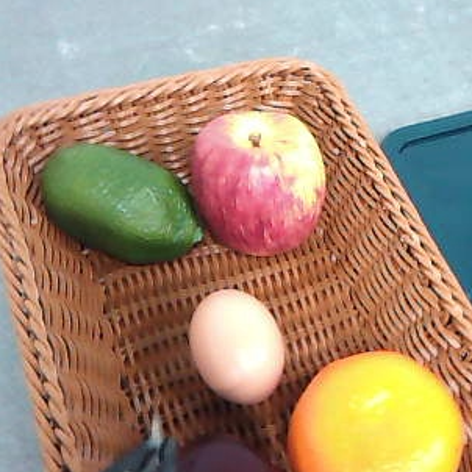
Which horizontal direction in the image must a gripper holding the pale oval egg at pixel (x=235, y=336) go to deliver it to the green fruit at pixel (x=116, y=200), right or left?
Left.
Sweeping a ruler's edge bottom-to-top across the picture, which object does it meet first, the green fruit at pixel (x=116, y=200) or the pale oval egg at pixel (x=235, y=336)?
The pale oval egg.
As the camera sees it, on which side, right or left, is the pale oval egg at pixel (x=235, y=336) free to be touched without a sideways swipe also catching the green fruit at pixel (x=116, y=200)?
Right.
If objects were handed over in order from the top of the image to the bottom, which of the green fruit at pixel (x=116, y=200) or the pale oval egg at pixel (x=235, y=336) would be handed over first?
The green fruit.
